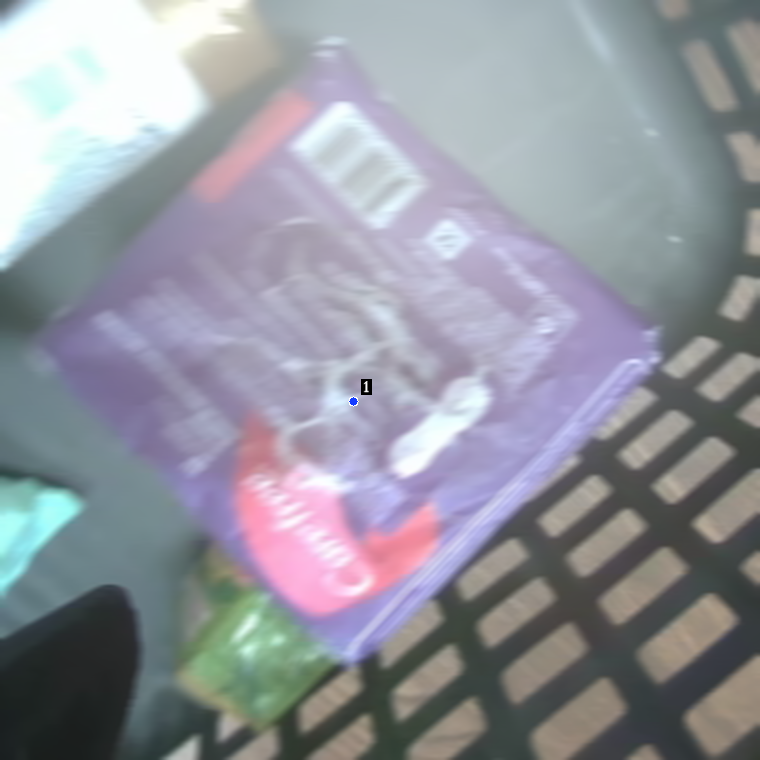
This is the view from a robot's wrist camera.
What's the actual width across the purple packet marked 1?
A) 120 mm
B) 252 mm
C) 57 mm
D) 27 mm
A
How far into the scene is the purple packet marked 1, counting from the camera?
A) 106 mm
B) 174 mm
B
